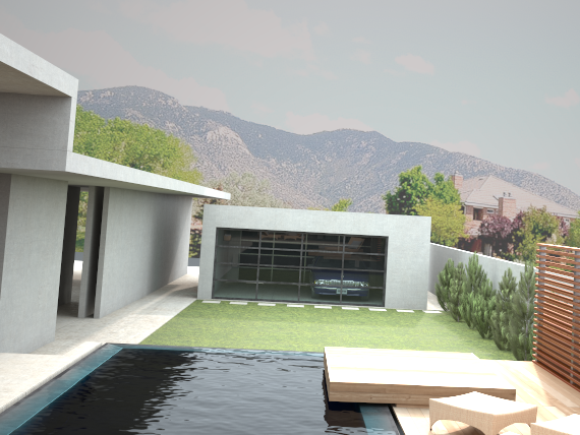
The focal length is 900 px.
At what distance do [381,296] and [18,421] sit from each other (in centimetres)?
1929

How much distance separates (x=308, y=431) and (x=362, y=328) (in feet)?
43.0

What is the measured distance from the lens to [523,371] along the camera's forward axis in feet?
40.5

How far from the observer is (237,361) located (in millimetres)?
12305

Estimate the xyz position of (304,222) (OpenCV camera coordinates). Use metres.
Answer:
(0.46, 0.13, 27.01)

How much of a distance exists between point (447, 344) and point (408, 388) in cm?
1001

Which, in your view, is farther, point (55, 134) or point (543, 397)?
point (55, 134)

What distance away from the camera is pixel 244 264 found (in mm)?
27167

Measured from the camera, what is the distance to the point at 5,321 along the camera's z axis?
47.4 ft

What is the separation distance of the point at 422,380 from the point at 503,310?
9.35 meters

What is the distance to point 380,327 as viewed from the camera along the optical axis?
71.9ft

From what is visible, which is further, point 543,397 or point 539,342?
point 539,342

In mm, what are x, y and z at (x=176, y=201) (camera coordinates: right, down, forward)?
(-3949, -581, 32191)

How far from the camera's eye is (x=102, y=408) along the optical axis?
9.23m

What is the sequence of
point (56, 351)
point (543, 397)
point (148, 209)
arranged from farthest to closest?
point (148, 209) → point (56, 351) → point (543, 397)

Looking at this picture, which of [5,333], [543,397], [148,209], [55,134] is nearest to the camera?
[543,397]

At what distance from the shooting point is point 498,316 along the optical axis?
19.0 meters

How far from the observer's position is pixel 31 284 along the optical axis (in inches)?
614

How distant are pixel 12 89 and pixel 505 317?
11.9 meters

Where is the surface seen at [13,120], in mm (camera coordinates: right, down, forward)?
(-3366, -1204, 11316)

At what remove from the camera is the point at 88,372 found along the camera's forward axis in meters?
11.1

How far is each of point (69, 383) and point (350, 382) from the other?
3.12 meters

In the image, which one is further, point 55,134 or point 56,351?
point 56,351
